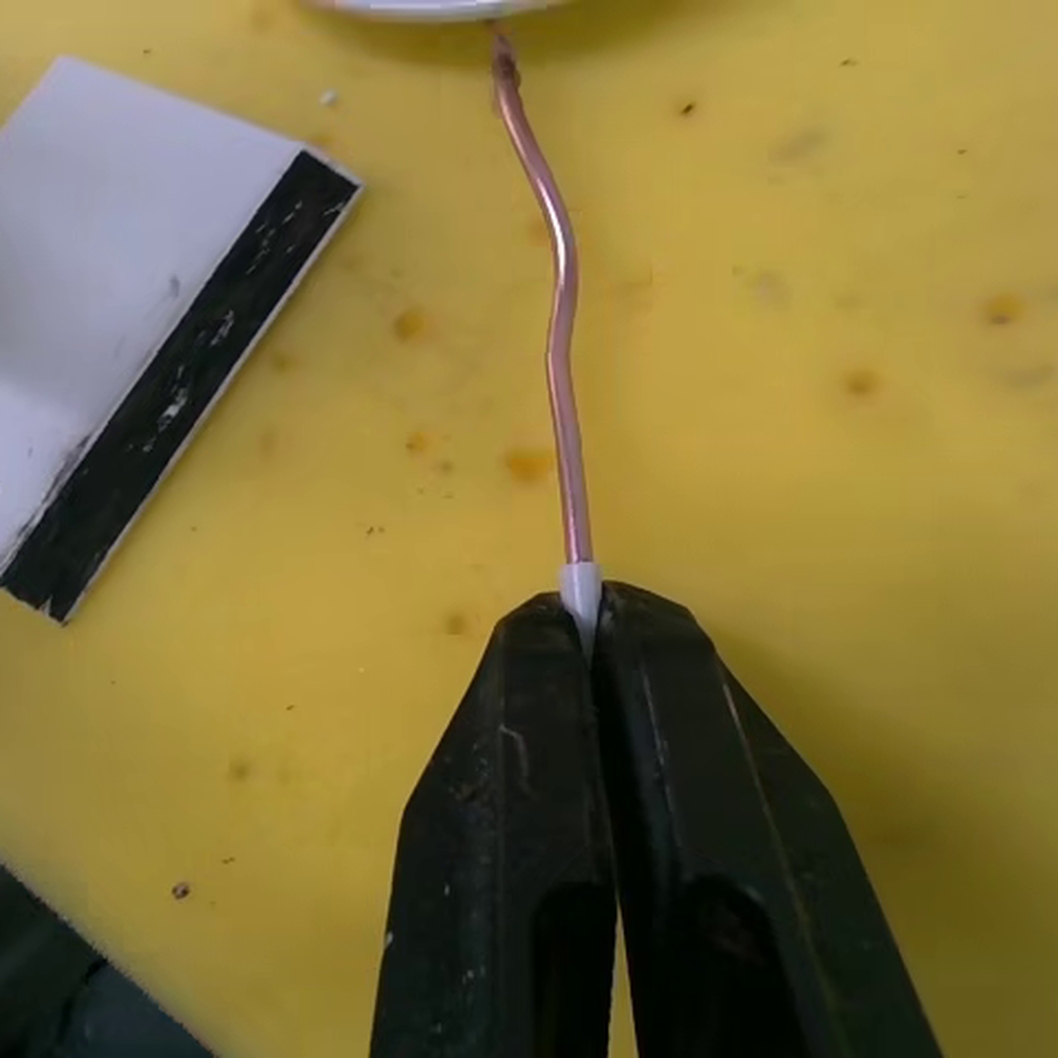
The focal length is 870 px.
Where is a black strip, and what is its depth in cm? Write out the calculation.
Location: (122, 468)
Edge pixels: (29, 603), (327, 166)
Size in pixels = sqrt((327 - 29)^2 + (603 - 166)^2) = 529 px
Physical size ≈ 8.2 cm
Depth = focal length * physical size / size in pixels = 870 * 8.2 / 529 = 13.5 cm
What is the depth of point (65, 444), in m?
0.134
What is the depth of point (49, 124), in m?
0.158
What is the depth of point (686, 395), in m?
0.113
